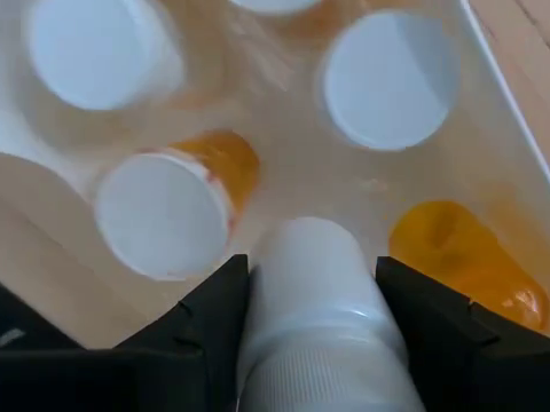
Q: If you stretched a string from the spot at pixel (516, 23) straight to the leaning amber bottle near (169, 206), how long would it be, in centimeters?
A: 15.9 cm
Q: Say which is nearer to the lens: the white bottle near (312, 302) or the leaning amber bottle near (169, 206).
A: The white bottle
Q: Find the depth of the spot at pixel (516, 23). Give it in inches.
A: 6.0 in
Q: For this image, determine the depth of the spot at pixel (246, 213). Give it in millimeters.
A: 195 mm
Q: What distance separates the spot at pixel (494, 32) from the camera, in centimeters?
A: 15.4 cm
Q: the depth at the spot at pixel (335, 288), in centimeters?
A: 8.1 cm
